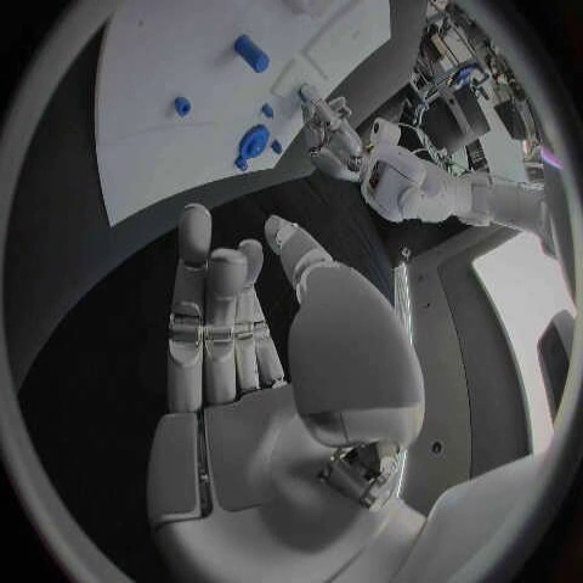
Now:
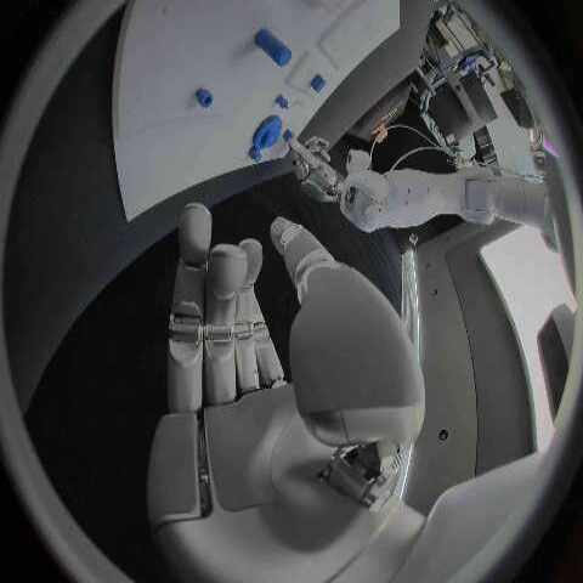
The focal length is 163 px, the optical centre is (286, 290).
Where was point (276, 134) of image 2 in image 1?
[263, 144]
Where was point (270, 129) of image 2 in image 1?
[256, 139]
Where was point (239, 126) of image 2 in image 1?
[223, 135]
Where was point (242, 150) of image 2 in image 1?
[227, 159]
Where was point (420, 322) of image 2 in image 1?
[413, 334]
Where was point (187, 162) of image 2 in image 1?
[170, 170]
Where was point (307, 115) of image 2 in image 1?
[296, 126]
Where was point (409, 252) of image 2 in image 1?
[402, 265]
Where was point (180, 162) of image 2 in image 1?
[162, 170]
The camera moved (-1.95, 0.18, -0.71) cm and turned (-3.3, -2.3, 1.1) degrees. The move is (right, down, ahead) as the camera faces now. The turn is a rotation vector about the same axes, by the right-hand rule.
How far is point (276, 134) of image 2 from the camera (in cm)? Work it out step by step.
In image 1: (263, 144)
Lens distortion: too large to triangulate
Depth ≈ 24.0 cm
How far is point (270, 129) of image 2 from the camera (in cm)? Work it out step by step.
In image 1: (256, 139)
Lens distortion: too large to triangulate
Depth ≈ 22.4 cm
